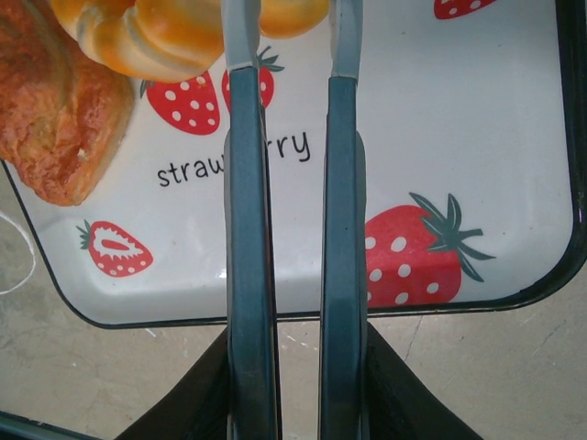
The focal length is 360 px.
the golden roll seen at (155, 37) depth value ... 0.168 metres
the spot at pixel (337, 145) camera depth ... 0.082 metres
the spot at pixel (207, 207) camera range ... 0.235 metres
